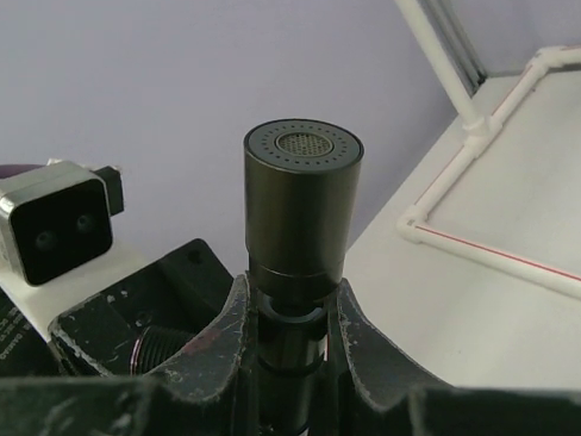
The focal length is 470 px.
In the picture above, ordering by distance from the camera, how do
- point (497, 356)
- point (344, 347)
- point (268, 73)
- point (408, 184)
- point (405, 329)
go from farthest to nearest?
point (408, 184) > point (268, 73) > point (405, 329) > point (497, 356) > point (344, 347)

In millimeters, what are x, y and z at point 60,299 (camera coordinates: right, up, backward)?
(-97, -34, -199)

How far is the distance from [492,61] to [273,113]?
44.0cm

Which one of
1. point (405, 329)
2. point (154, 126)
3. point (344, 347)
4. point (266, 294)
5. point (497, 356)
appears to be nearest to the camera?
point (344, 347)

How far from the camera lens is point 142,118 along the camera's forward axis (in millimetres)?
670

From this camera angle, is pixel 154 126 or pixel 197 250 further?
pixel 154 126

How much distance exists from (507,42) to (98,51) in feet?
2.191

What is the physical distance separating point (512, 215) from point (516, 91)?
250mm

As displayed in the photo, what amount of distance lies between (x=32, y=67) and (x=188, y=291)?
1.747ft

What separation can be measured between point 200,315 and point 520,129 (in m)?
0.650

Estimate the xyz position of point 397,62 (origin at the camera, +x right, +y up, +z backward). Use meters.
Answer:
(0.192, 0.280, -0.835)

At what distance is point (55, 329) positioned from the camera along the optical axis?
0.569 feet

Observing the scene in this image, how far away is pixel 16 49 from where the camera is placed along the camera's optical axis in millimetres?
592

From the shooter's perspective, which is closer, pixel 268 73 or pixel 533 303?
pixel 533 303

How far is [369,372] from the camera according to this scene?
7.7 centimetres

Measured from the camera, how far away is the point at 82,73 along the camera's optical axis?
628 mm

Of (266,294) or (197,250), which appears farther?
(197,250)

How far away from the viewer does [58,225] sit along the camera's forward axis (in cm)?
19.7

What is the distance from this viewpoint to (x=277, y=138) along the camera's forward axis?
111 mm

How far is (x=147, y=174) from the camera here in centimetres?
68.8

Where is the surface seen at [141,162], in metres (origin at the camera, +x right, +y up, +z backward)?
(-0.214, 0.079, -0.681)

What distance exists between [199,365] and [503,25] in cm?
87.7

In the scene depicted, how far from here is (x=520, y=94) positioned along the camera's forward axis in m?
0.729
